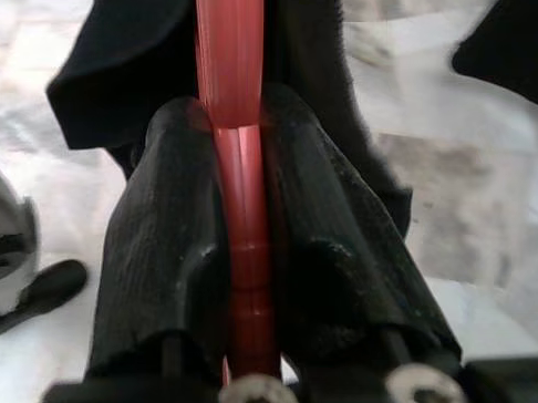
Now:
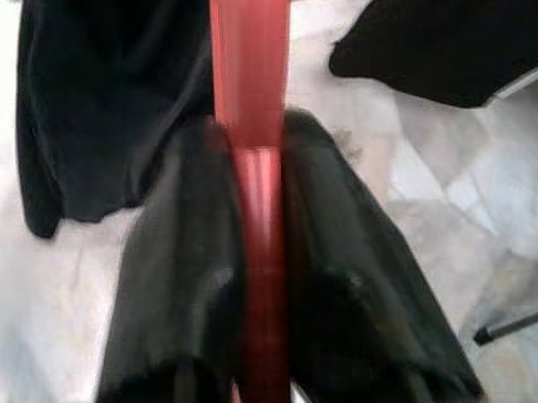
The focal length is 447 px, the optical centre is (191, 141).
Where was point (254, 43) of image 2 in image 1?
moved
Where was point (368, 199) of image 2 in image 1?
on the gripper
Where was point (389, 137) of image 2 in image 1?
[523, 154]
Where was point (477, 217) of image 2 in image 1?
out of view
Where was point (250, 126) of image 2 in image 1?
moved
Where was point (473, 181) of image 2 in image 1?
out of view
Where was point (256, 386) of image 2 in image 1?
on the gripper
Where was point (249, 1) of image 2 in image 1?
moved
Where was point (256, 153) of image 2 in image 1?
moved
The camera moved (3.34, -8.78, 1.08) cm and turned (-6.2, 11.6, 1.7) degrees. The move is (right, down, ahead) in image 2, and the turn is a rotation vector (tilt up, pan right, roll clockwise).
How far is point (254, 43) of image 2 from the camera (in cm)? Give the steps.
Same point in image 1: it moved, so can't triangulate
Depth ≈ 6.7 cm
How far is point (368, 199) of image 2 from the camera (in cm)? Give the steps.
Same point in image 1: it moves with the camera, so can't triangulate
Depth ≈ 6.4 cm
